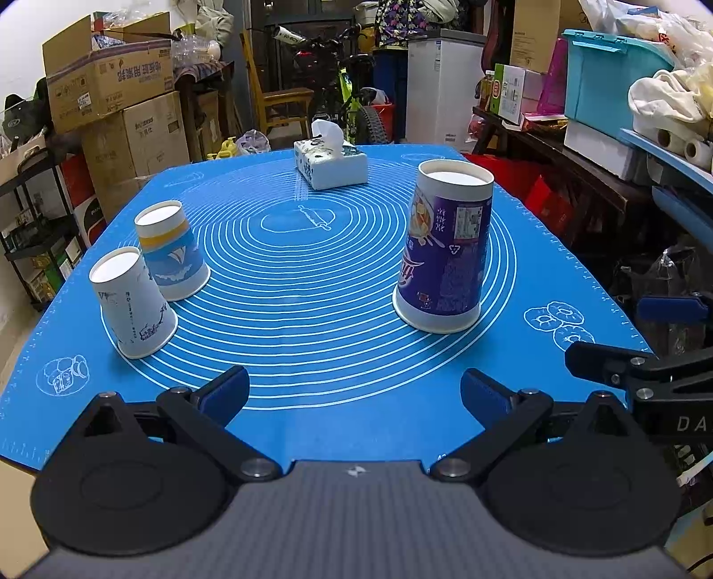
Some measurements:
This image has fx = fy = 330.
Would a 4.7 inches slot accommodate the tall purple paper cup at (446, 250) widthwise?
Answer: yep
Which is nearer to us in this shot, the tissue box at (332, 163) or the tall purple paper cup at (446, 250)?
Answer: tall purple paper cup
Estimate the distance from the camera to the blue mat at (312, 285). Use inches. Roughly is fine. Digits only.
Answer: 12
